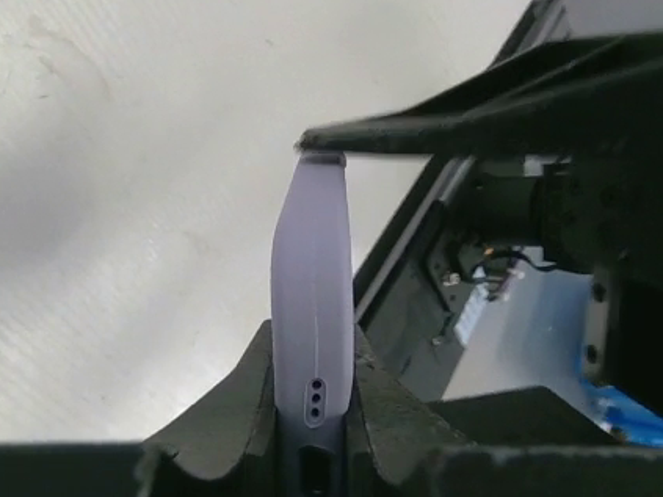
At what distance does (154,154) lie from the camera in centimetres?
31.9

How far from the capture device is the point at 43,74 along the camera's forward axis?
27.4cm

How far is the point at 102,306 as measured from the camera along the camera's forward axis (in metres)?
0.300

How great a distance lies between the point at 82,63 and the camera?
0.945 ft

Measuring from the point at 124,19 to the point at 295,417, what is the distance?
27.1 centimetres

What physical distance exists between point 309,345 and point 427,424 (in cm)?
2.2

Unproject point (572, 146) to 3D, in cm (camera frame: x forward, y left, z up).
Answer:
(12.8, -5.0, 2.1)

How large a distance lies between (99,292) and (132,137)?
7.9 centimetres

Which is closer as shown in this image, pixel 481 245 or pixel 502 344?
pixel 481 245

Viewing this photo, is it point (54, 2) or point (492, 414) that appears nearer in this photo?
point (492, 414)

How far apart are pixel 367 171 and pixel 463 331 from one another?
0.651 ft

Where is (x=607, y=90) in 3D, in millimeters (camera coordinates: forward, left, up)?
(122, -55, 31)

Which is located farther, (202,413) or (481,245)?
(481,245)

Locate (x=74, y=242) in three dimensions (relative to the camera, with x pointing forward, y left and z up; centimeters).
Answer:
(28.9, 12.2, 0.3)

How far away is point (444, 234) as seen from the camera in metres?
0.531

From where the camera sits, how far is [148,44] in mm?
314

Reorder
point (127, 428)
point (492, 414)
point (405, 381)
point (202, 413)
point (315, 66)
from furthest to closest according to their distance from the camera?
point (405, 381) → point (315, 66) → point (127, 428) → point (492, 414) → point (202, 413)

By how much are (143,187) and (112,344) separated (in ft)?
0.266

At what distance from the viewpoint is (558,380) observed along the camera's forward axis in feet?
2.519

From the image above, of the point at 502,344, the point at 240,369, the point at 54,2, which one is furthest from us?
the point at 502,344

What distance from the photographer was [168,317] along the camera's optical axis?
33.0 centimetres

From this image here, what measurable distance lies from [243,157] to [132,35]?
92mm

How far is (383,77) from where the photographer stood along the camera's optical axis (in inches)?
18.29
